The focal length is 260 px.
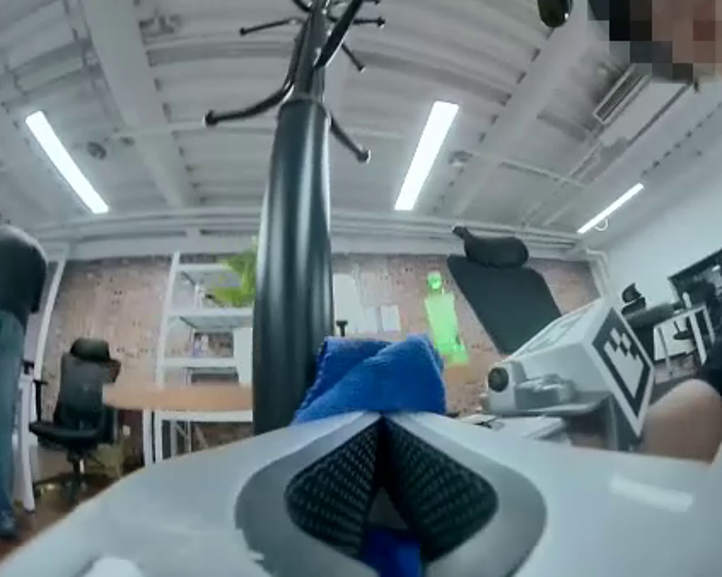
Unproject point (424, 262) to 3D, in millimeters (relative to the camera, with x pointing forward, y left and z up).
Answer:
(3350, -842, 352)

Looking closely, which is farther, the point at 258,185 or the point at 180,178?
the point at 258,185

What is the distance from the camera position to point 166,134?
6.134ft

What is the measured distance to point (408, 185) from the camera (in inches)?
87.18

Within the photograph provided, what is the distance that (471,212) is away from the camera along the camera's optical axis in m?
3.430

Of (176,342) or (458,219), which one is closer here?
(176,342)

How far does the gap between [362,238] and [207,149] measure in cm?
205.8

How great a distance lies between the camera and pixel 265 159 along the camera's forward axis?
2474mm

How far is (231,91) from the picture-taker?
173.7 centimetres

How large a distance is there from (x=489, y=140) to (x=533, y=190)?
131.1cm

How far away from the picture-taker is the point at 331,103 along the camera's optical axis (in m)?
1.734

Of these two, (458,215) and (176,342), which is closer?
(176,342)

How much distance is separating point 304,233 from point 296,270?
29 mm

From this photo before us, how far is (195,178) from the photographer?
2.537 metres

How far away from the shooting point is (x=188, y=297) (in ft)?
8.547

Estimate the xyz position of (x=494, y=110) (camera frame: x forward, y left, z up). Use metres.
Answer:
(2.018, -1.281, 1.751)

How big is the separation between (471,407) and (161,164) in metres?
4.086

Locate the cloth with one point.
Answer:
[374, 371]
